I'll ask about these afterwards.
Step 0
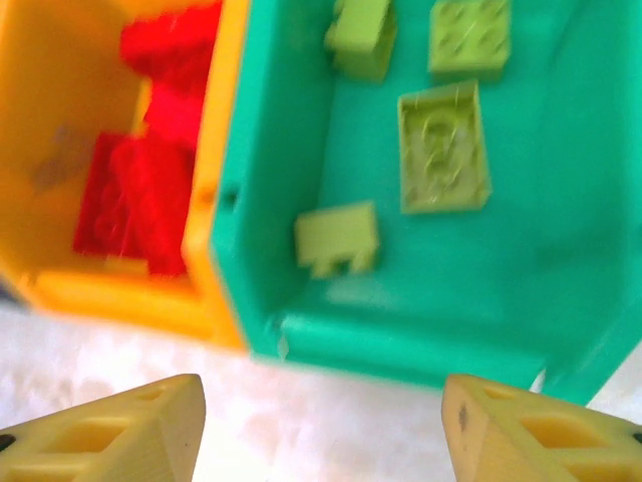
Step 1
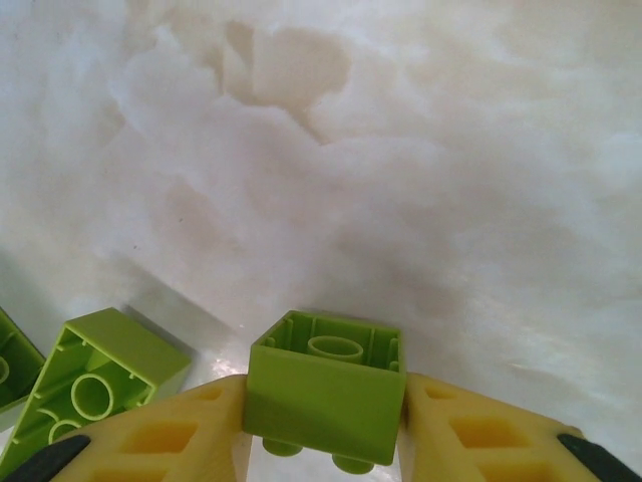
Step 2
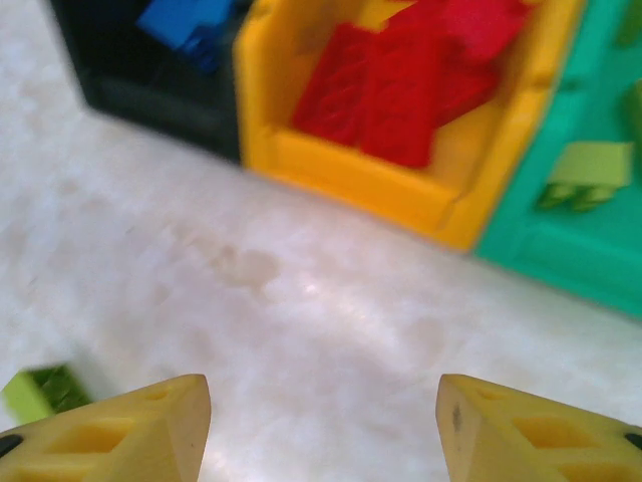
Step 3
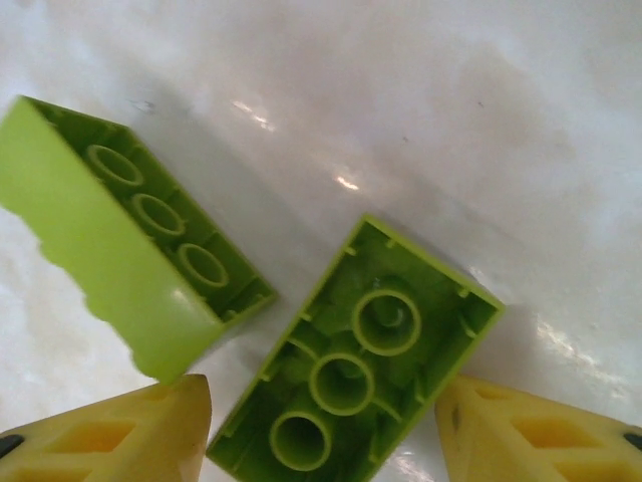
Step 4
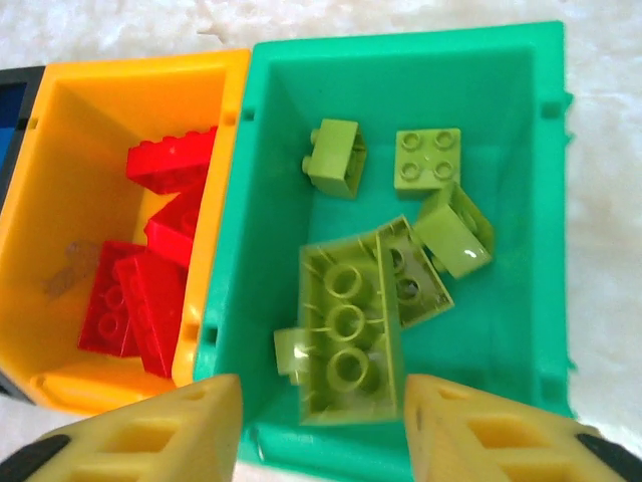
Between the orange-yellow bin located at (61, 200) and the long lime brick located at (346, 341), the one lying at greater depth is the orange-yellow bin.
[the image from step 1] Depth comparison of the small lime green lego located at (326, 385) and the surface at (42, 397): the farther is the surface at (42, 397).
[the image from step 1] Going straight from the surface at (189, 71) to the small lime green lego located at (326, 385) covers 9.9 centimeters.
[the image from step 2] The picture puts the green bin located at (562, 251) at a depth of 15.5 centimeters.
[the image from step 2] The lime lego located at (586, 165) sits 16.8 centimeters from the camera.
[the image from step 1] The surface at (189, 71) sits 11.9 centimeters from the camera.
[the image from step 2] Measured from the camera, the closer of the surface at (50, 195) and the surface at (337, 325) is the surface at (337, 325).
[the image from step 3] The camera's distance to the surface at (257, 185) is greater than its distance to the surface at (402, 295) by 2.7 centimeters.
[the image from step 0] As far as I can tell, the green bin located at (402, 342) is 13.6 centimeters from the camera.
